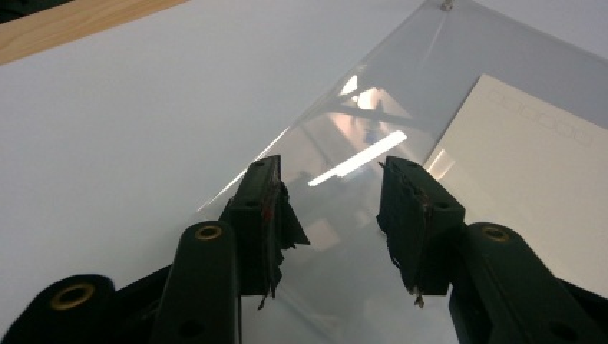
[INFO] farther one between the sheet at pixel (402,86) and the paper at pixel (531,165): The sheet.
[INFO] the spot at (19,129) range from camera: 188 mm.
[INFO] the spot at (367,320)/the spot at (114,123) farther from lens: The spot at (114,123).
